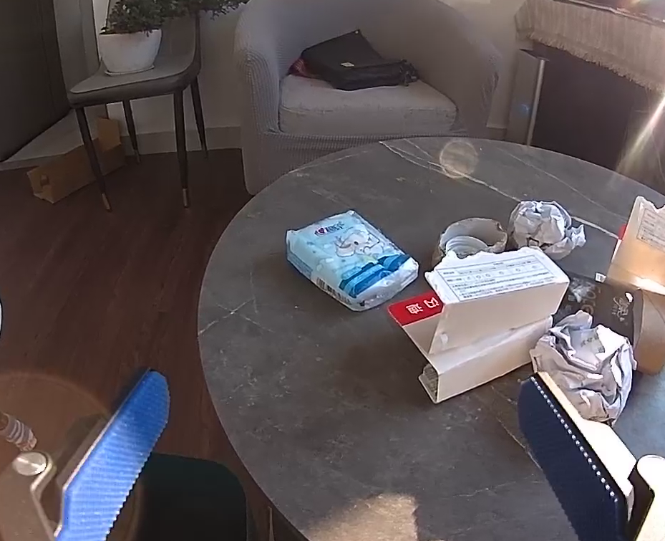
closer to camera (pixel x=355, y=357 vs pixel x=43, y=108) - Pixel x=355, y=357.
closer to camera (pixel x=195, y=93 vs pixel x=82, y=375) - Pixel x=82, y=375.
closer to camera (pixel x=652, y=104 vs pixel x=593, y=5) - Pixel x=593, y=5.
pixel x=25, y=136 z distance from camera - 1.98 meters.
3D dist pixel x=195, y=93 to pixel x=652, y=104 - 1.77 meters.
